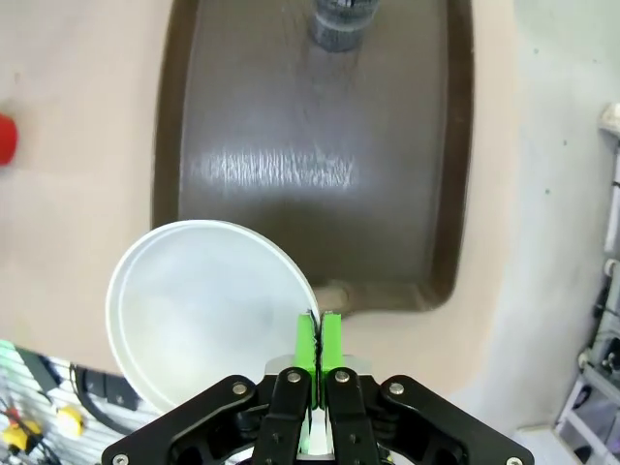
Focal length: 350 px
The bowl @ (202, 311) and the spot at (357, 43) are 26.1 centimetres apart.
The depth of the can @ (339, 21) is 23.2 centimetres.
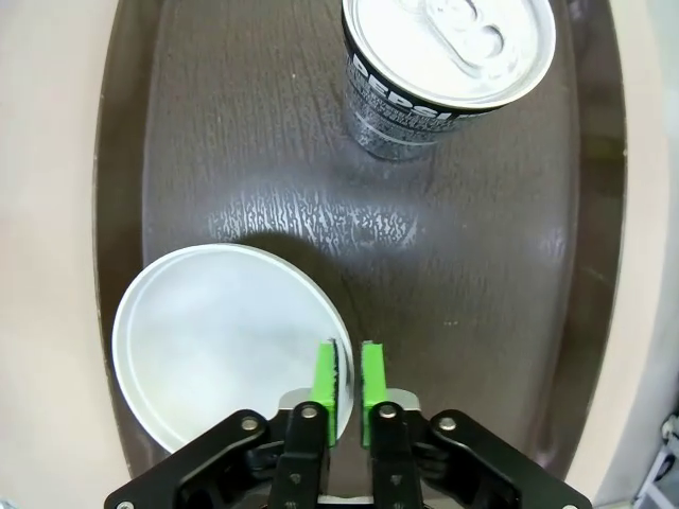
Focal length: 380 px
The dark can @ (447, 65) and the spot at (603, 339) are 17.9 centimetres apart.
The depth of the spot at (231, 424) is 9.5 centimetres.
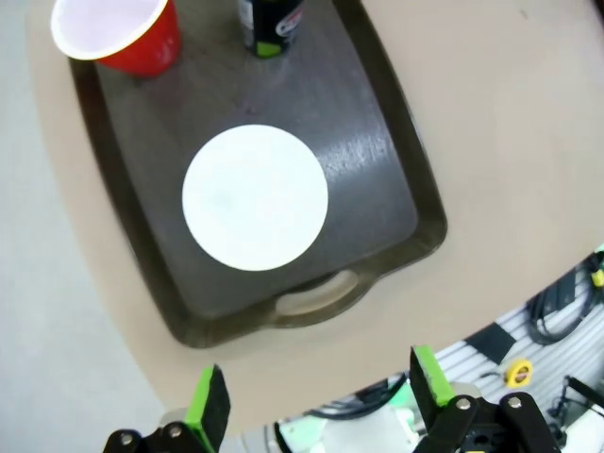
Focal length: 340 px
The drink can @ (270, 21) and the spot at (419, 321) are 32.6 centimetres apart.
The depth of the drink can @ (270, 21) is 21.8 centimetres.
